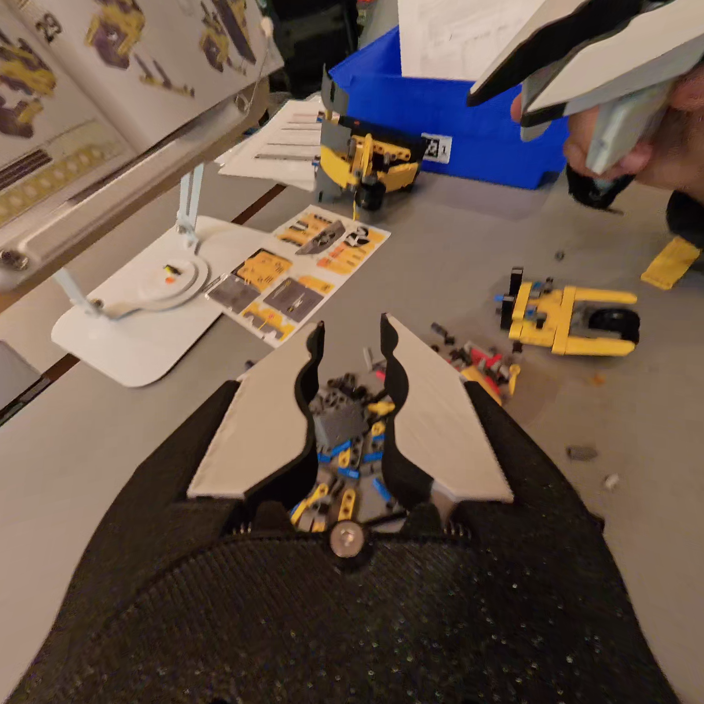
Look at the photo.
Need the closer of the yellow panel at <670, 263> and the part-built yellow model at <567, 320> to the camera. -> The part-built yellow model is nearer the lens.
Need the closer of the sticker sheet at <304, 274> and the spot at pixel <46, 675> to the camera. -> The spot at pixel <46, 675> is nearer the lens.
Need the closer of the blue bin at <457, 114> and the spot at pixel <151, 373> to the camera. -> The spot at pixel <151, 373> is nearer the lens.
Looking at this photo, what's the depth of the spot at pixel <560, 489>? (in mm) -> The camera is 64 millimeters from the spot at pixel <560, 489>.
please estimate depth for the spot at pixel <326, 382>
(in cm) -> It's 25.1 centimeters away.
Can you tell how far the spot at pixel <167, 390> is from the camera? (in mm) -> 263 millimeters.
